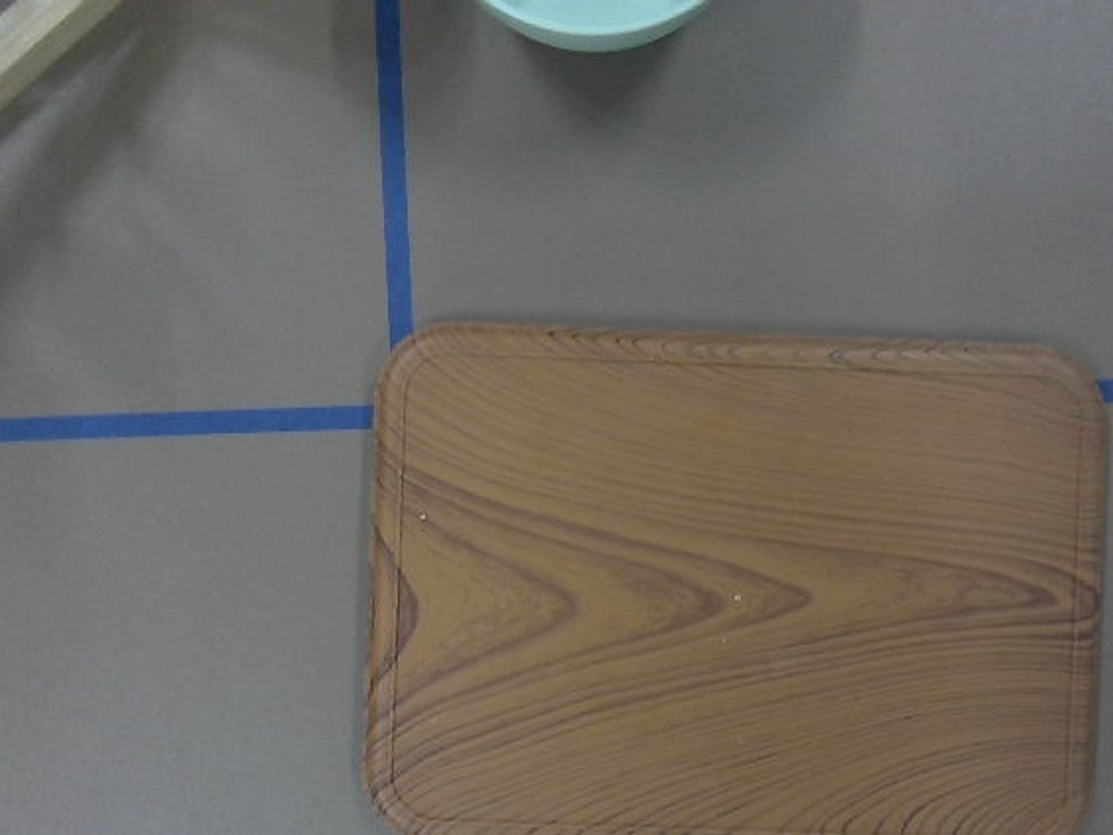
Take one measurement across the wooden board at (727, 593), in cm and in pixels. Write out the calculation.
Physical size ≈ 30.3 cm
Edges: (373, 581), (1097, 607)
Size in the image = sqrt((1097 - 373)^2 + (607 - 581)^2) = 724 px
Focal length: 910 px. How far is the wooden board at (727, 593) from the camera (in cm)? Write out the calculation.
Depth = focal length * physical size / size in the image = 910 * 30.3 / 724 = 38.1 cm
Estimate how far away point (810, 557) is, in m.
0.377
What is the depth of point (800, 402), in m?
0.377
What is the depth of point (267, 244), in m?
0.385
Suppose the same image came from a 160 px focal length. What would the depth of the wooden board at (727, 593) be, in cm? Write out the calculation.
Depth = focal length * physical size / size in the image = 160 * 30.3 / 724 = 6.7 cm
